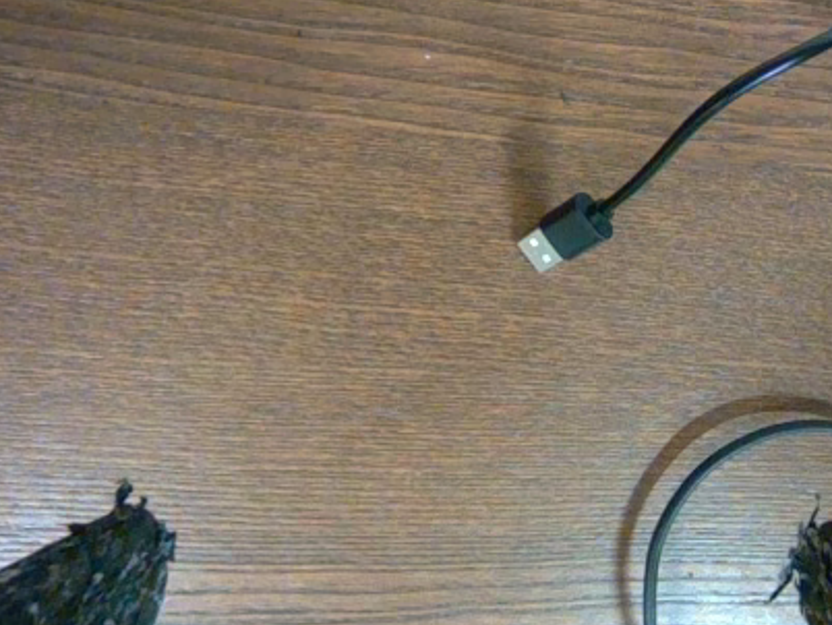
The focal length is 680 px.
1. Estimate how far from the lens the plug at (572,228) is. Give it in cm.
18
